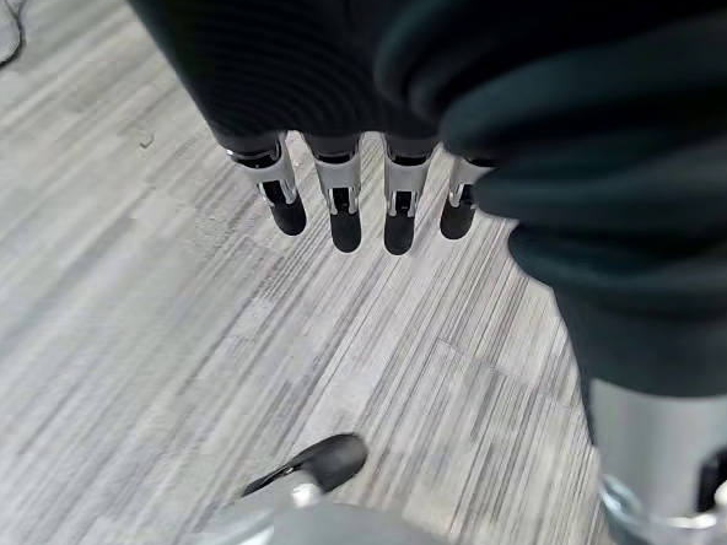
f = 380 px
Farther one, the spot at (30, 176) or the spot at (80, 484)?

The spot at (30, 176).

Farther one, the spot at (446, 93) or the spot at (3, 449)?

The spot at (3, 449).

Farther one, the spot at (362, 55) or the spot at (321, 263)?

The spot at (321, 263).

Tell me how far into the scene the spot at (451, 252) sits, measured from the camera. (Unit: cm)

~71.7 centimeters.

